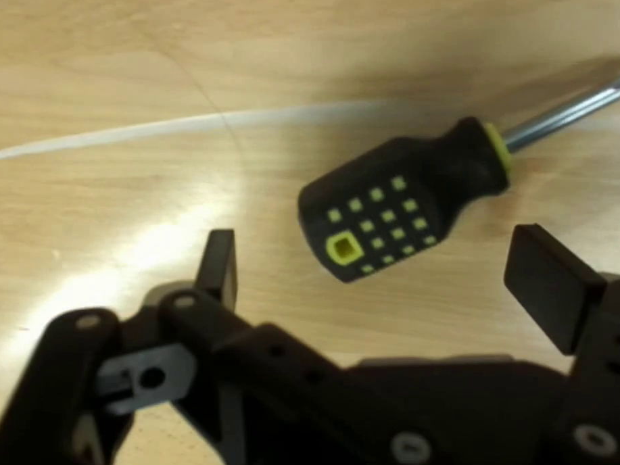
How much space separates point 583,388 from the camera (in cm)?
8.0

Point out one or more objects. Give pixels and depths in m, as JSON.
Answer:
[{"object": "screwdriver", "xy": [402, 197], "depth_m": 0.151}]

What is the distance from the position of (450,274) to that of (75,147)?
0.155 meters

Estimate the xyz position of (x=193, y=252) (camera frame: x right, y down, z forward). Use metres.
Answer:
(-0.049, 0.008, 0.208)

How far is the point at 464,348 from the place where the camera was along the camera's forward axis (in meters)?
0.214

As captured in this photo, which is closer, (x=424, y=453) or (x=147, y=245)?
(x=424, y=453)

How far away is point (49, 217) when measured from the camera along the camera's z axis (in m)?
0.211

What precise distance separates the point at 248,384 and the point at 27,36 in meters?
0.156

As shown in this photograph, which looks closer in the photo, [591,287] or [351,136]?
[591,287]

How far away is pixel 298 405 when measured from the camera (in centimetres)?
7.8

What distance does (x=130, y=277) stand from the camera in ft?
0.721

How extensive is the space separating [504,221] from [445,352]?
67mm

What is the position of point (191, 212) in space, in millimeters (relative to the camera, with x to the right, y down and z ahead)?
(-48, -8, 199)

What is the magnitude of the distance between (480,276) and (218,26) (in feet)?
0.436

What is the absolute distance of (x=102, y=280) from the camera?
22.3cm

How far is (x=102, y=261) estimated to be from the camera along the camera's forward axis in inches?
8.57

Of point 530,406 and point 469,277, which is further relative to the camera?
point 469,277

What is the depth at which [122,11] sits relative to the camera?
164 mm
